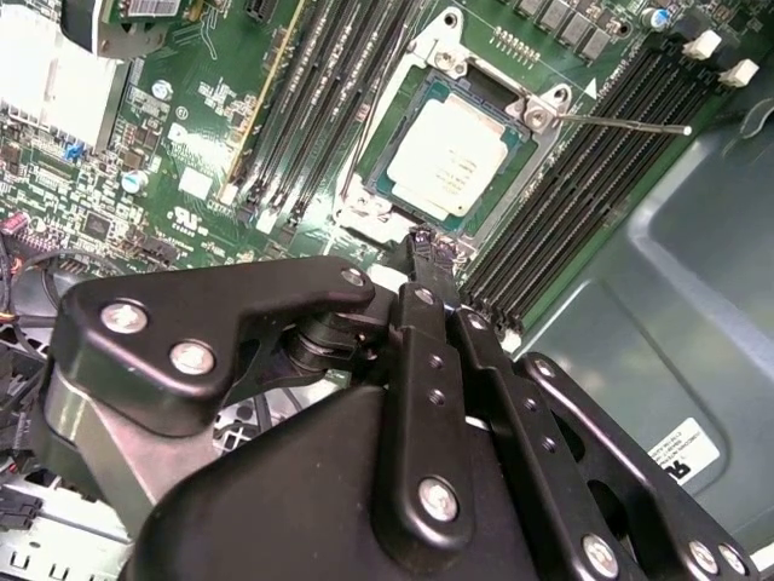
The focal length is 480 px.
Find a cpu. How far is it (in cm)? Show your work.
Location: (449, 157)
Edges: (416, 206), (478, 111)
Apparent size = √((478 - 416)² + (206 - 111)²) = 113 px
Physical size ≈ 4.8 cm
Depth = focal length · physical size / apparent size = 480 · 4.8 / 113 = 20.4 cm
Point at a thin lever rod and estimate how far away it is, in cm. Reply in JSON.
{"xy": [630, 125], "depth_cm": 15.7}
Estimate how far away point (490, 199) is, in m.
0.223
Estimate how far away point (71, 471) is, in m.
0.076
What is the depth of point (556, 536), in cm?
6.8
